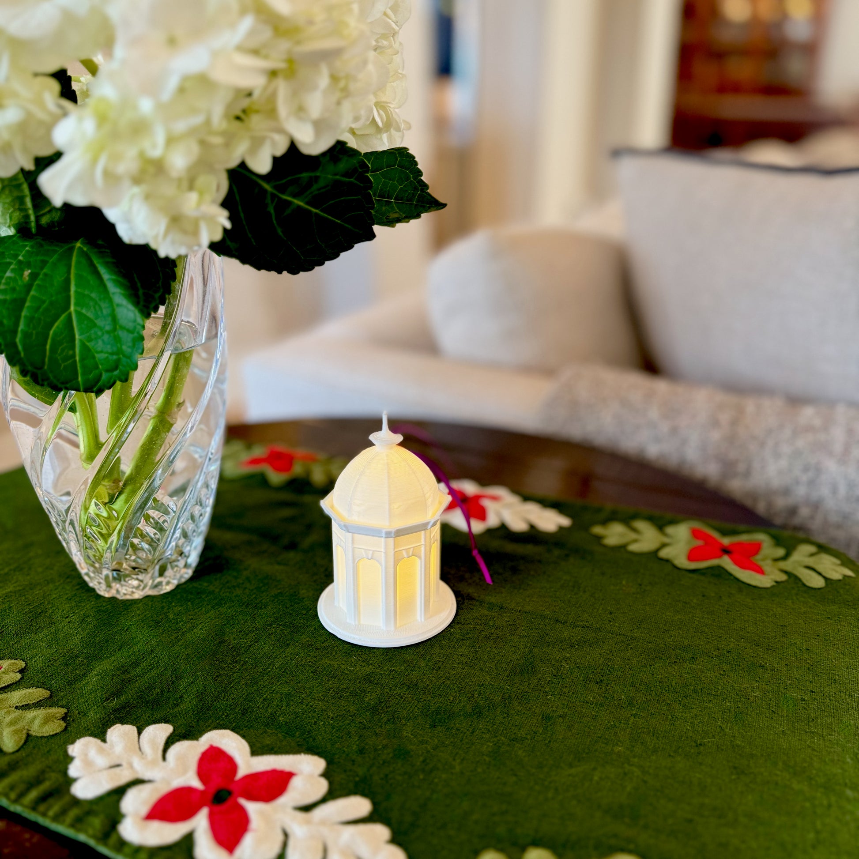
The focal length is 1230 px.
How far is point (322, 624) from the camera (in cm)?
53.0
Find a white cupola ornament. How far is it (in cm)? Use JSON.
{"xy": [386, 550], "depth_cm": 50.6}
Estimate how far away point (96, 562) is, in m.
0.54
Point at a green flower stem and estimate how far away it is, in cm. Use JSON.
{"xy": [156, 431], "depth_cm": 52.5}
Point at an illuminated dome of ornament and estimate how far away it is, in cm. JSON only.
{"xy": [386, 486], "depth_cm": 50.4}
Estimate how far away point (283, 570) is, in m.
0.57
